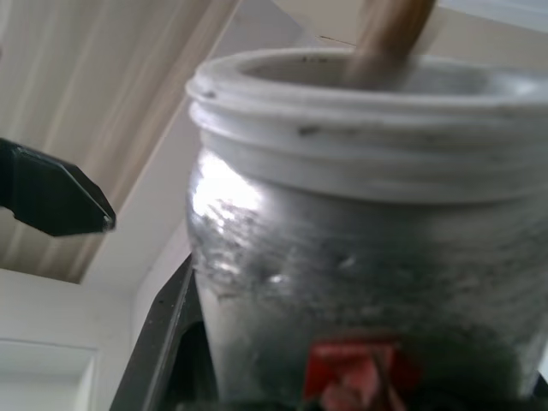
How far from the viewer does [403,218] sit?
6.3 centimetres

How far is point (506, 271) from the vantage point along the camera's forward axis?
63mm

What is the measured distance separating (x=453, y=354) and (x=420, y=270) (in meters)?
0.016

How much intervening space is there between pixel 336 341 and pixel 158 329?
0.033 metres

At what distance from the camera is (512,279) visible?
0.206ft

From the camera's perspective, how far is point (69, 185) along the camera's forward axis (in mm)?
134

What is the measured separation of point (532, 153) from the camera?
0.064m

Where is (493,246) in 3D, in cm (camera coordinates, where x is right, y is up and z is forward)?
(4.2, -0.8, 6.4)

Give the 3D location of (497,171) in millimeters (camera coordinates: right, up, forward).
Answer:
(41, 6, 62)

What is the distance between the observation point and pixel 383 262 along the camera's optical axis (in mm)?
64

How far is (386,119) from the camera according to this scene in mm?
63

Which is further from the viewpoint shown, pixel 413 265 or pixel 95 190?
pixel 95 190

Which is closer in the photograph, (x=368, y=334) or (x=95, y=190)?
(x=368, y=334)

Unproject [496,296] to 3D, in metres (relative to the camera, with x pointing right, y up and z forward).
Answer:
(0.041, -0.017, 0.062)

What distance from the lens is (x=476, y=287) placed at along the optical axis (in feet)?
0.207

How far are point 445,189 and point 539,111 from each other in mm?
29

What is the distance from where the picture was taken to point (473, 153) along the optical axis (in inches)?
2.37

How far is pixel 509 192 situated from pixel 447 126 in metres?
0.017

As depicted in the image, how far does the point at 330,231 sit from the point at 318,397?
0.097ft

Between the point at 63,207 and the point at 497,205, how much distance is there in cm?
14.6
